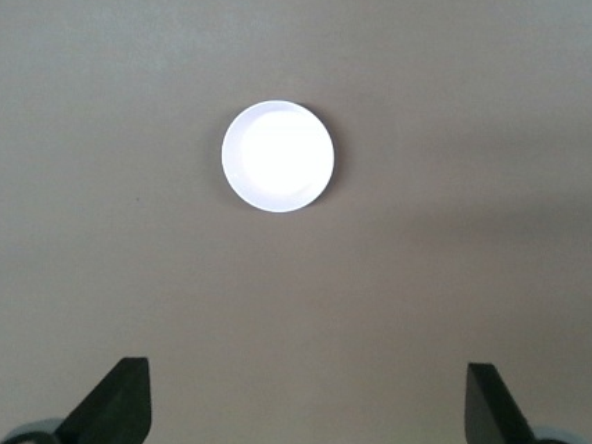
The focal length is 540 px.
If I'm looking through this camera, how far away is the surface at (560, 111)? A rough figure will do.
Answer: around 570 mm
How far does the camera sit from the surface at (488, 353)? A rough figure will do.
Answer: around 652 mm
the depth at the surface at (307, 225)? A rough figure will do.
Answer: around 634 mm
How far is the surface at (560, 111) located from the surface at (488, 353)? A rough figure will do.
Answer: around 302 mm
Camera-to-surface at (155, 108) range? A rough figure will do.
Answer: around 615 mm
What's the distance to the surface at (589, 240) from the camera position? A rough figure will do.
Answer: around 604 mm
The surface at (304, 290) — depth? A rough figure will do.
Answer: around 655 mm
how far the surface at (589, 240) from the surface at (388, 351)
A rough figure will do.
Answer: around 274 mm
